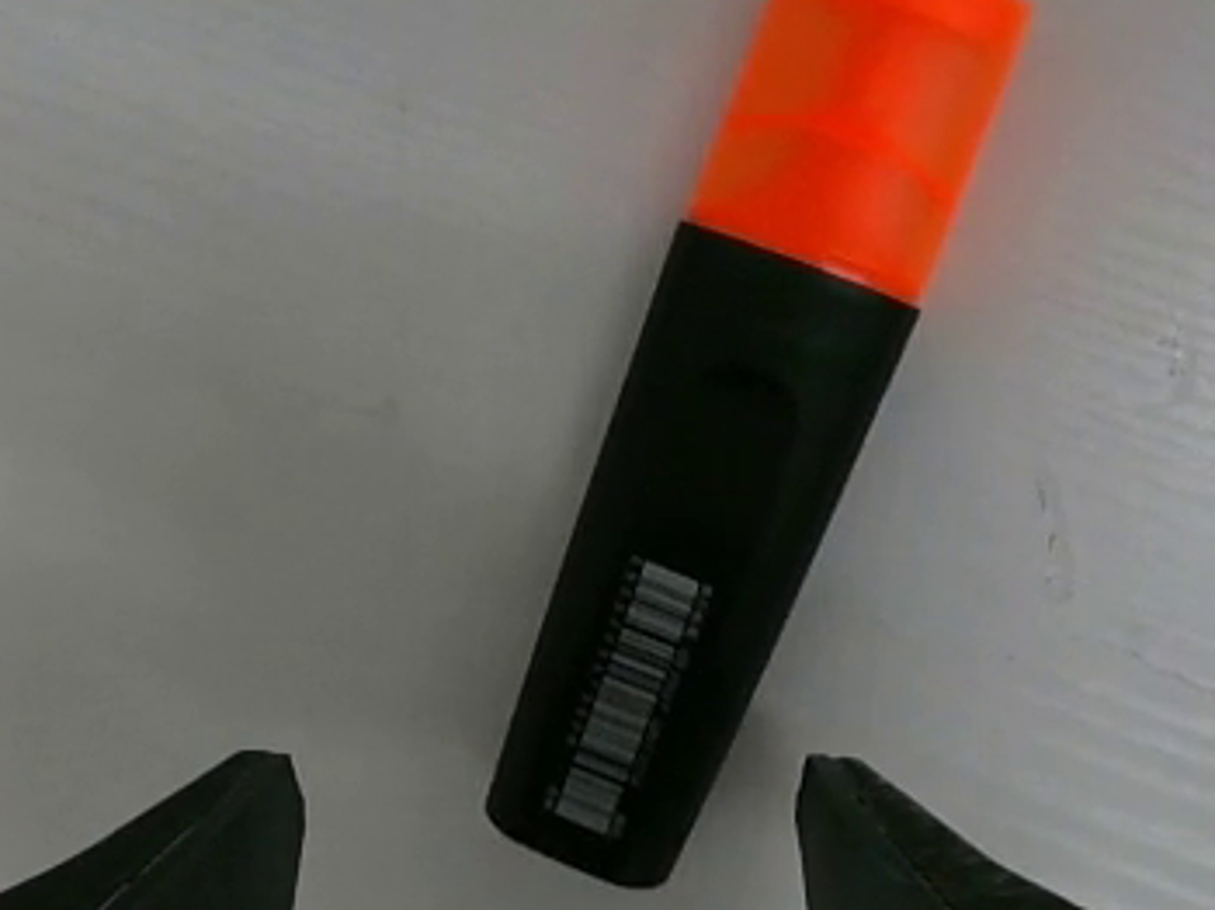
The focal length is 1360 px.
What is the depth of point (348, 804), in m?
0.18
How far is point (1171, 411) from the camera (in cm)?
15.0
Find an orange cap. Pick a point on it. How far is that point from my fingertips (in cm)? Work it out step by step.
Where the fingertips would meet: pixel (543, 782), depth ≈ 14.9 cm
Orange cap: pixel (883, 50), depth ≈ 13.4 cm
Forward = object depth − fingertip depth = 13.4 − 14.9 = -1.5 cm
Right of the fingertips ≈ 3.4 cm
Down from the fingertips ≈ -7.4 cm
Straight-line distance = √(forward² + right² + down²) = √((-1.5)² + 3.4² + (-7.4)²) = 8.3 cm
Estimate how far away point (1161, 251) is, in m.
0.15
